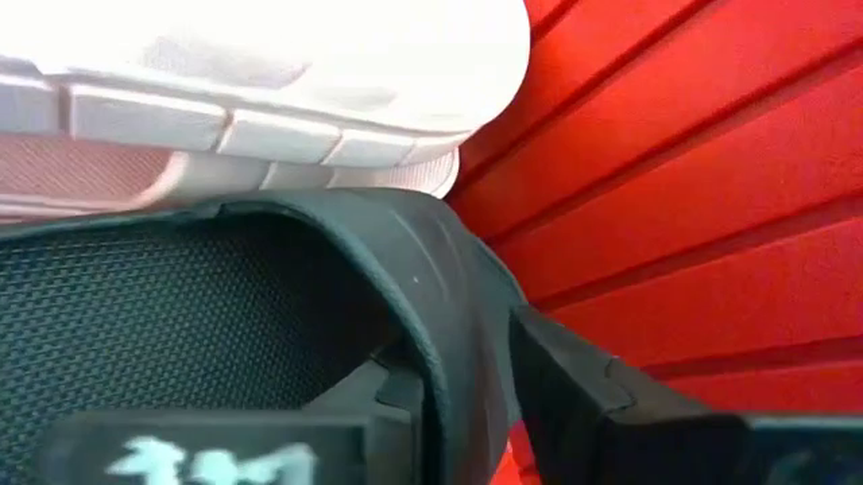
To bring the fingertips to the black slide at x=202, y=324, the gripper must move 0.077 metres to the left, 0.010 metres down and 0.013 metres forward.
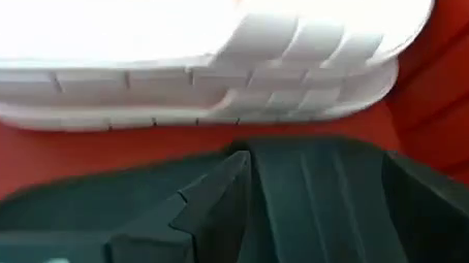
To bring the fingertips to the pink slide at x=189, y=23, the gripper must move 0.050 metres to the left, 0.039 metres up and 0.047 metres forward.
